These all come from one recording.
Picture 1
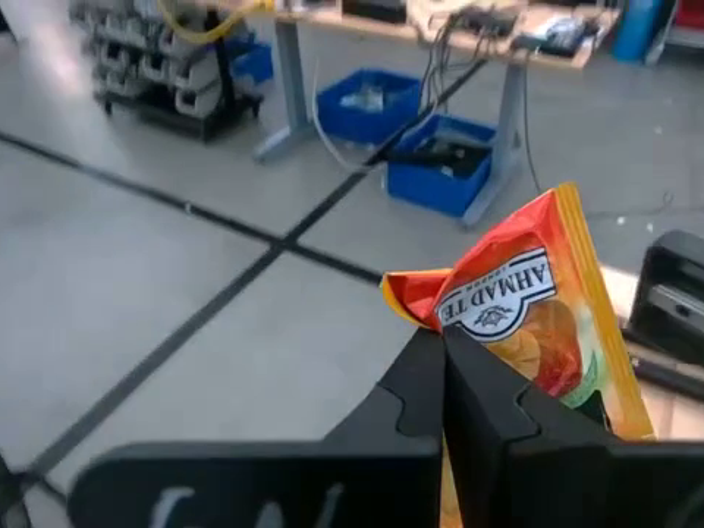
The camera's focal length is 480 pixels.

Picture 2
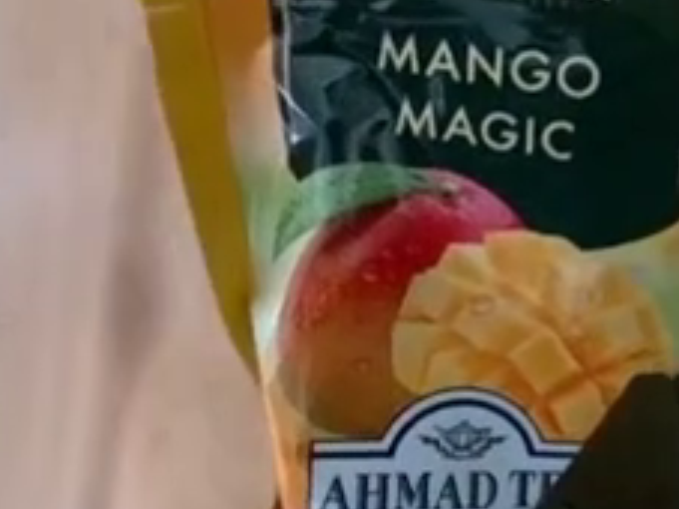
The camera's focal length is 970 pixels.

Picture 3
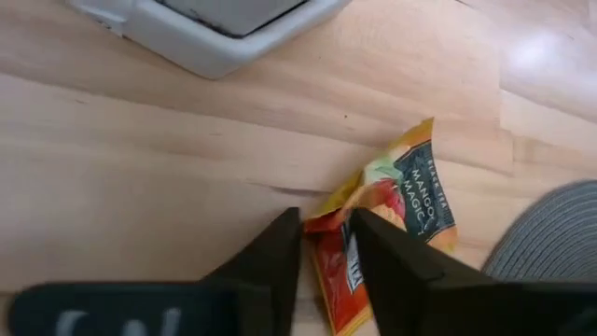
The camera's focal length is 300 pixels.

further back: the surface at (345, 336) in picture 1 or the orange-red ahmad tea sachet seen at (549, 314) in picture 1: The surface at (345, 336) in picture 1
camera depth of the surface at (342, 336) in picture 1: 1.7 meters
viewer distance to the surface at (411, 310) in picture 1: 0.1 meters
